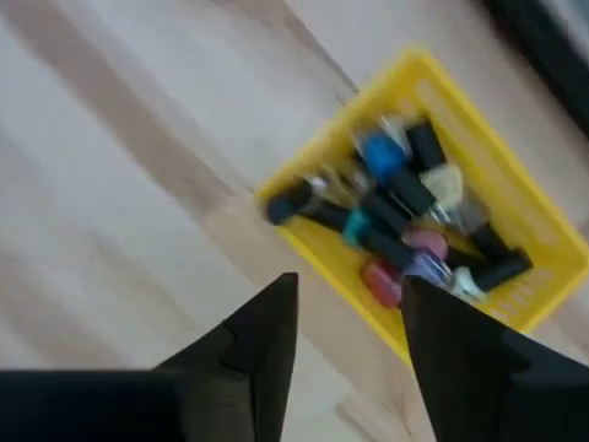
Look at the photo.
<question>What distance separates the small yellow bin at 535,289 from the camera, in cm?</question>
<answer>20.7</answer>
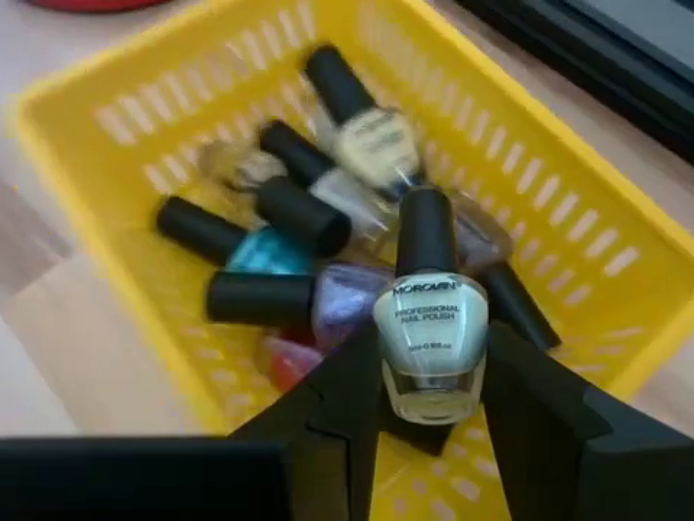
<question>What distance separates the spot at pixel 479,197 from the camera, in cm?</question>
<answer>15.3</answer>
